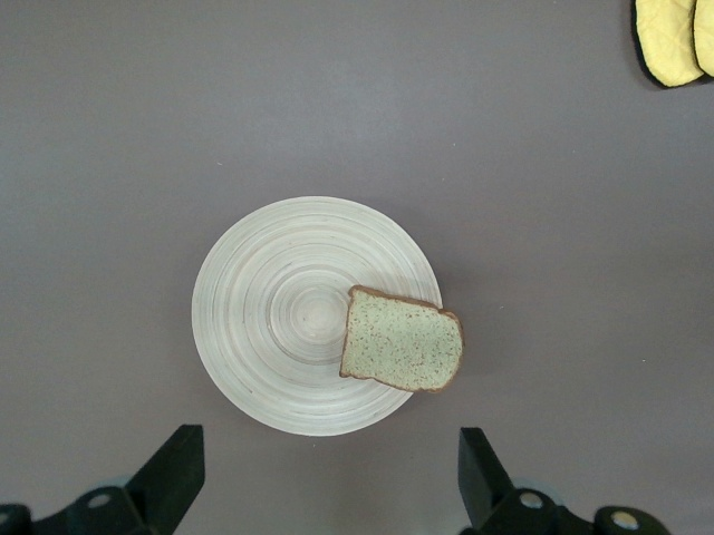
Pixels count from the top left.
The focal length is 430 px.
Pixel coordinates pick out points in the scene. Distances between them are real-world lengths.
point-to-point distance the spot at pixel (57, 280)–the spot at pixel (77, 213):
90 millimetres
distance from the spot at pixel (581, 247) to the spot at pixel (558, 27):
261 millimetres
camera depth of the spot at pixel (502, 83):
503 millimetres
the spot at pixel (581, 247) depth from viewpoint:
539 millimetres
